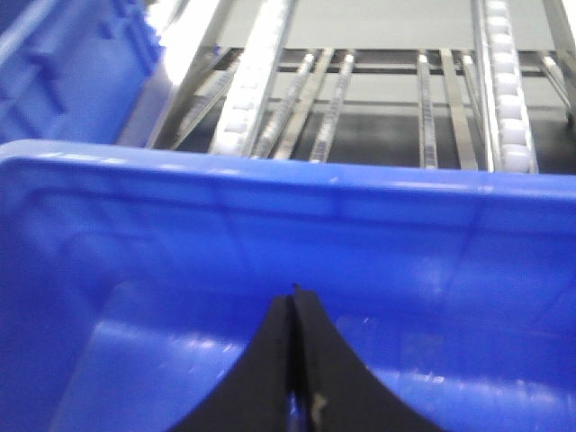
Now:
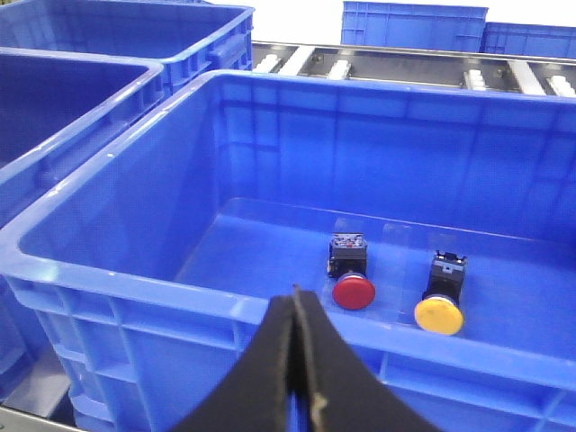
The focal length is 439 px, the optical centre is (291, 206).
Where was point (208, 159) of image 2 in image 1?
[42, 281]
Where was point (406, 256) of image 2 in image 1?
hidden
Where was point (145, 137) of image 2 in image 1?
out of view
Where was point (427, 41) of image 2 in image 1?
out of view
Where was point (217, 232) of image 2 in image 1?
[95, 360]
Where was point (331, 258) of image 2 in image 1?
out of view
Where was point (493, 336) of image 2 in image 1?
out of view
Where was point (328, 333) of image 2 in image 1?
on the gripper
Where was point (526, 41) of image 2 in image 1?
out of view
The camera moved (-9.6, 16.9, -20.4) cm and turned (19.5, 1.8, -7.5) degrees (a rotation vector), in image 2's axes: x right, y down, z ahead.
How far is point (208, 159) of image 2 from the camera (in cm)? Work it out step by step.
Same point in image 1: (42, 281)
Lens distortion: small
Without the rotation = (42, 281) rotated by (-19.5, -1.8, 7.5) degrees = (-26, 413)
Shift in y = 413 - 159 = 254 px
Pixels from centre = 413 - 206 = 207 px
Depth = (focal length * move down - pixels from centre * move ahead) / shift = (439 * 16.9 - 207 * (-20.4)) / 254 = (7419.1 - (-4222.8)) / 254 = 11641.9 / 254 = 45.8 cm
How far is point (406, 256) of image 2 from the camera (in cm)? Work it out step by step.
Same point in image 1: hidden, so can't triangulate
Estimated depth: about 44.6 cm
